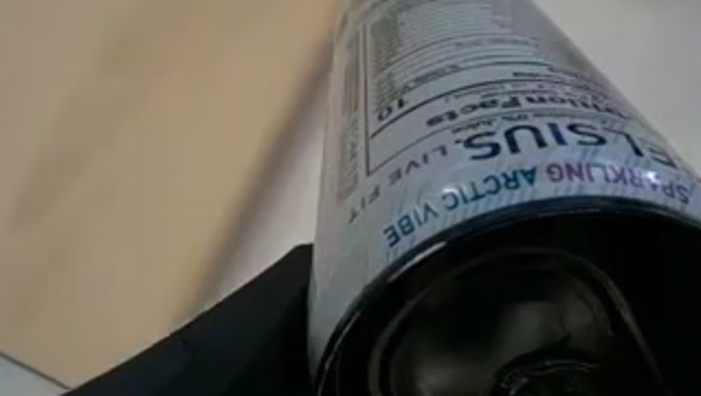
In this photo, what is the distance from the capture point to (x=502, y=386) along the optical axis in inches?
3.21

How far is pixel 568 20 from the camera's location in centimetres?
40.9

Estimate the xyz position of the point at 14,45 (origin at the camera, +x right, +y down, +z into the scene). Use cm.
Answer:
(-17.1, -7.9, 37.8)

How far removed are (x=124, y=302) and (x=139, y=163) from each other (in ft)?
0.224

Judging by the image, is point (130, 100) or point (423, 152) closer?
point (423, 152)

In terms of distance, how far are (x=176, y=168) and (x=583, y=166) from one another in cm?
31.3

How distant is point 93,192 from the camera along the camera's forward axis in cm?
36.8

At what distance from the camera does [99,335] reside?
0.359 m

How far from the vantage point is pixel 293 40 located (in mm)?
370

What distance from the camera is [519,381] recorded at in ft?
0.266

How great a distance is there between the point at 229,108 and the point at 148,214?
0.216ft

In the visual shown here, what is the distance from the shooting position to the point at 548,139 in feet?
0.257

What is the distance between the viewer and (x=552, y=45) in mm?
113

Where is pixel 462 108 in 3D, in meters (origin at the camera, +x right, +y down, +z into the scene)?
(0.014, -0.011, 0.089)

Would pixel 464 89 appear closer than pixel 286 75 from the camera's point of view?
Yes

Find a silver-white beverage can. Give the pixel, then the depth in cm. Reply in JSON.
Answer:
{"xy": [486, 174], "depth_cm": 7.6}

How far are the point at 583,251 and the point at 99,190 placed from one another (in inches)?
12.81

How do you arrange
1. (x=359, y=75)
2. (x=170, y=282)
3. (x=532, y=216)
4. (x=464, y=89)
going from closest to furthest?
(x=532, y=216), (x=464, y=89), (x=359, y=75), (x=170, y=282)
